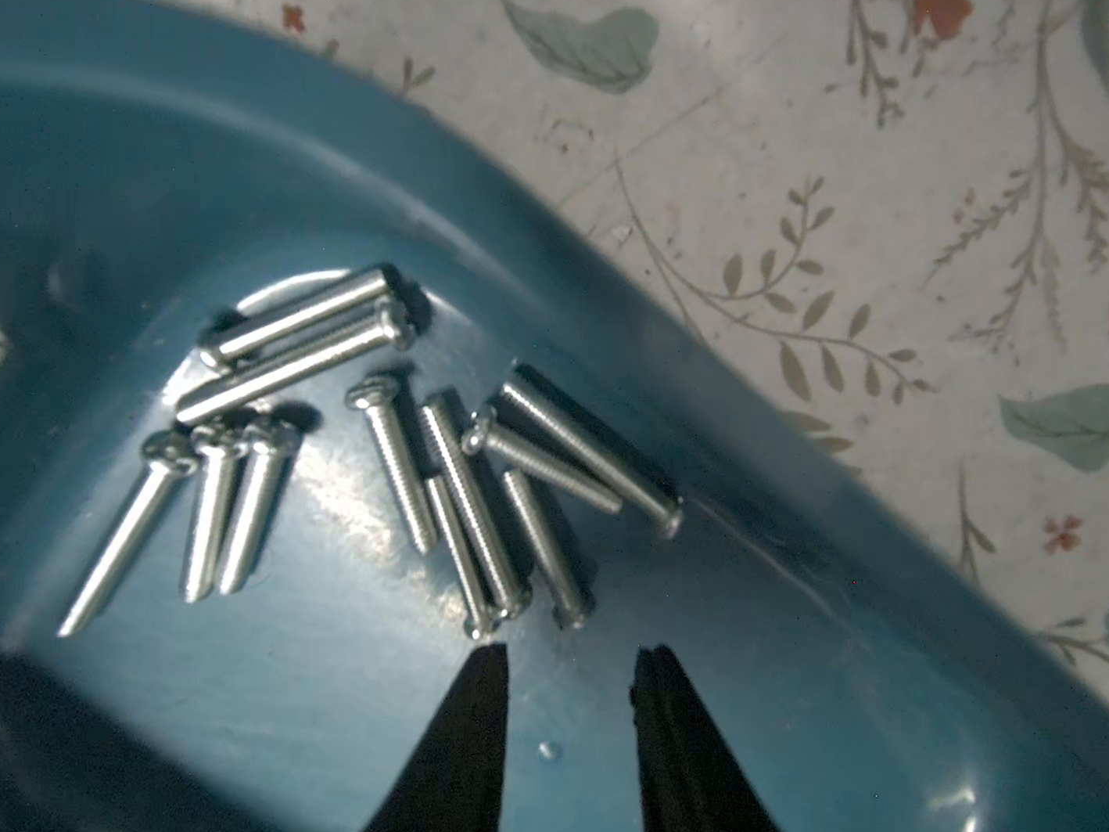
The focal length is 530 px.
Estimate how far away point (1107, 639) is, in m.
0.137
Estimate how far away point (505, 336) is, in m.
0.099
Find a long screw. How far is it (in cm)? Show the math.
Position in the image: (665, 512)
Edges: (509, 376), (679, 525)
Apparent span = √((679 - 509)² + (525 - 376)²) = 226 px
Actual span ≈ 4.6 cm
Distance from the camera = focal length × actual span / apparent span = 530 × 4.6 / 226 = 10.8 cm
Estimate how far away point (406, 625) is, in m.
0.111
